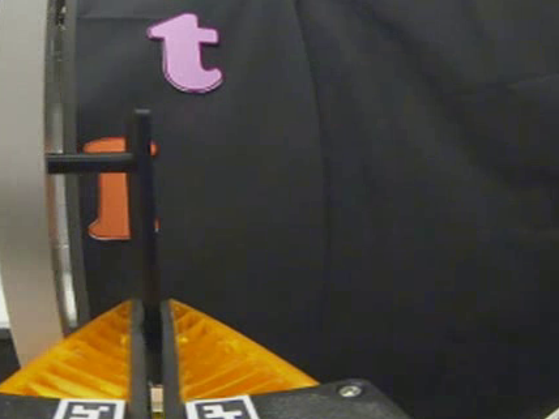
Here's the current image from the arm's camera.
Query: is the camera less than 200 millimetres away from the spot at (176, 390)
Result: Yes.
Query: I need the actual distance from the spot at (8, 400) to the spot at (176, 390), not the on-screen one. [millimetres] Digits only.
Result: 38
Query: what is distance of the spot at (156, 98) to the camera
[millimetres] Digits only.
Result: 898
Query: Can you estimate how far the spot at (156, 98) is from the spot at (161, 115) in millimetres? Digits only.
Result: 48
